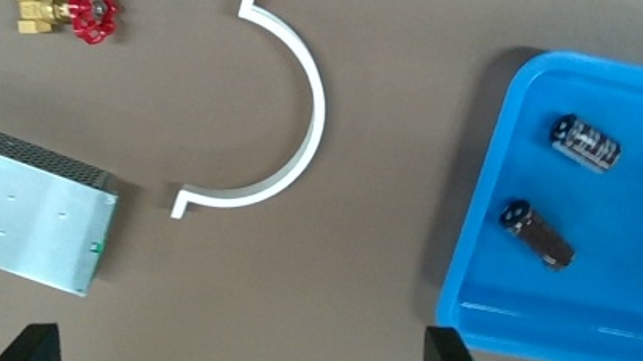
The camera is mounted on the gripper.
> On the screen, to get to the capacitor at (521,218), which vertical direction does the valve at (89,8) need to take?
down
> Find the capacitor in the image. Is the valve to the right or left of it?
left
